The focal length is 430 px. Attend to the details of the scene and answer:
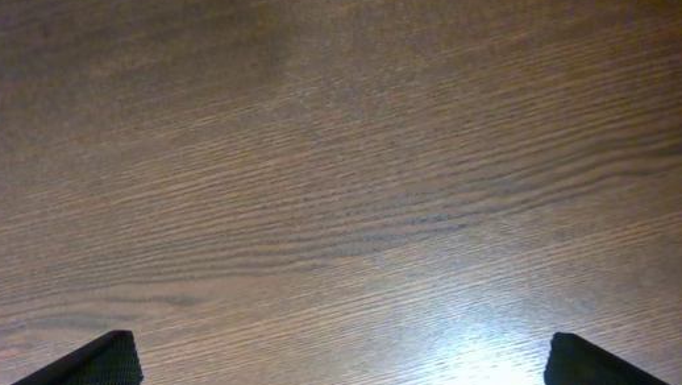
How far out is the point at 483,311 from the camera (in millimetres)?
245

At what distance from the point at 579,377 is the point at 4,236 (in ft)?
0.926

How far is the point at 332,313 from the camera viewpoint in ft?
0.797

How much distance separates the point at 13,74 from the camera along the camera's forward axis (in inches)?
9.16

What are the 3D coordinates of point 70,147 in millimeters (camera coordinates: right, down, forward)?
(-151, -25, 235)

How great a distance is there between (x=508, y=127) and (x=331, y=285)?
5.27 inches

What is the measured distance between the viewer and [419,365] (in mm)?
245

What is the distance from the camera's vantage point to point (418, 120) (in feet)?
0.783

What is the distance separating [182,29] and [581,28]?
0.221 m

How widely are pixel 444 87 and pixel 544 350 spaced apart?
0.162 meters

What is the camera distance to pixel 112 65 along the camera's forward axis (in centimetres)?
23.4

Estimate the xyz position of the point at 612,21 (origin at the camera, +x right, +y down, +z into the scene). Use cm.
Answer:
(15.2, -9.5, 23.8)

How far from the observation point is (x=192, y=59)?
0.234m

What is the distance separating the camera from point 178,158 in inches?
9.33

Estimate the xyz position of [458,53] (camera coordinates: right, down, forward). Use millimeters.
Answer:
(65, -77, 237)

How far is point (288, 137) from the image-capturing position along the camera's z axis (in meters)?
0.238

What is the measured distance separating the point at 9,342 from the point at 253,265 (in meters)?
0.147

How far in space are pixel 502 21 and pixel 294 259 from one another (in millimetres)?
176
